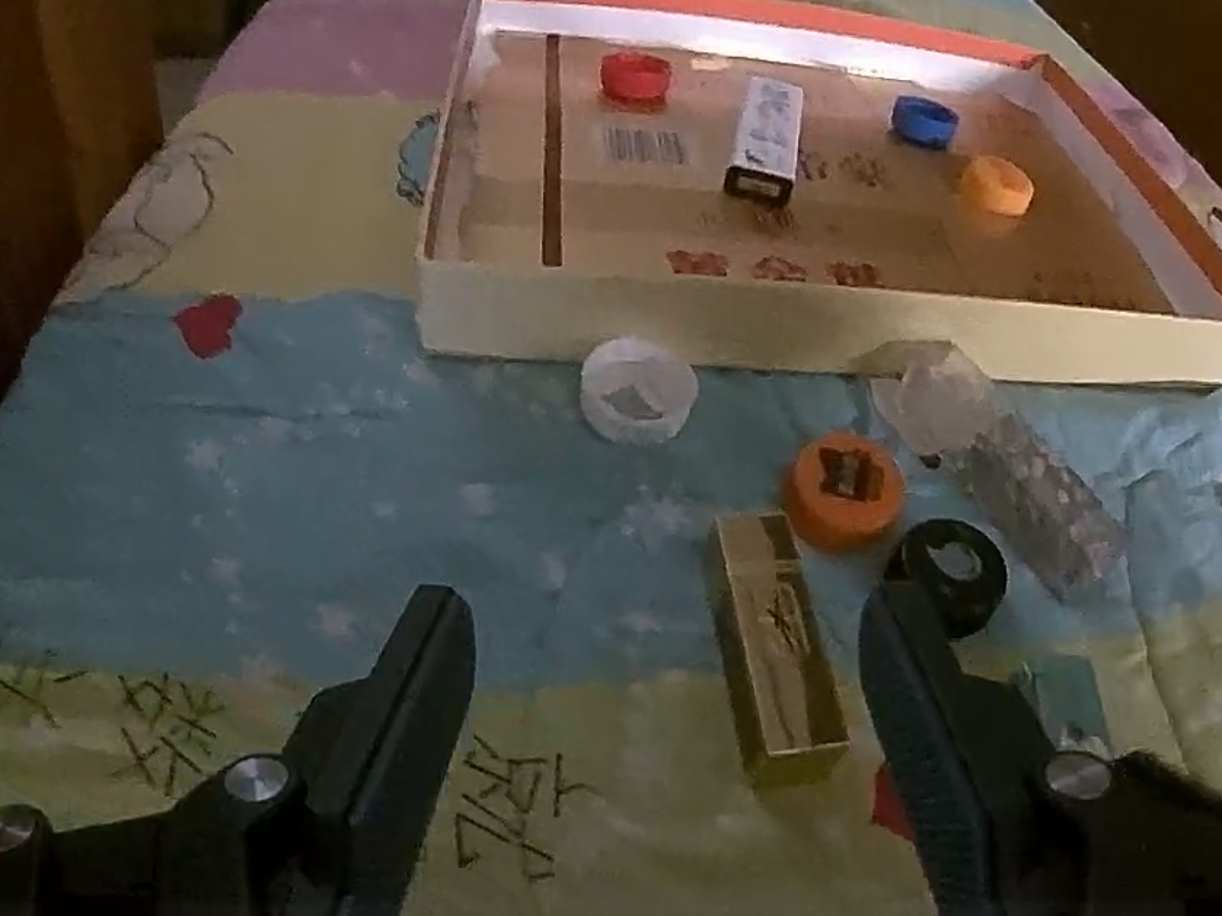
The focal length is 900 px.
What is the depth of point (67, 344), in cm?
21.8
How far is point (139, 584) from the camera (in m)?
0.173
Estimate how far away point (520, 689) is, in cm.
17.7
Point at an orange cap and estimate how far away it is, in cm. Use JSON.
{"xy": [994, 188], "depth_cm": 34.0}
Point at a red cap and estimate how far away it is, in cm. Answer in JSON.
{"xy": [637, 76], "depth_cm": 35.7}
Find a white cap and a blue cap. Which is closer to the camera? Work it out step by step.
White cap: pixel (637, 389), depth ≈ 23.7 cm
Blue cap: pixel (925, 123), depth ≈ 36.7 cm
Depths: 23.7 < 36.7
Answer: white cap
